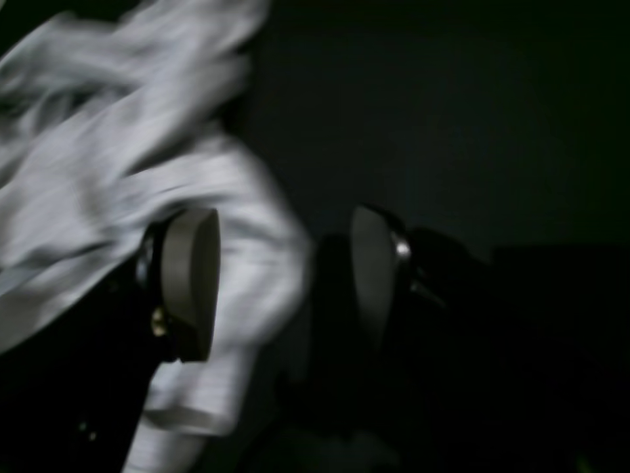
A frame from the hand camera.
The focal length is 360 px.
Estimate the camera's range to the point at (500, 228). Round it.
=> The point at (500, 228) sits about 6 in away.
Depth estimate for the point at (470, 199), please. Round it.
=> That's 6 in.
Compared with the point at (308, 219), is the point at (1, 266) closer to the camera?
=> No.
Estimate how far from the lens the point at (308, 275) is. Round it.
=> Estimated at 7 in.
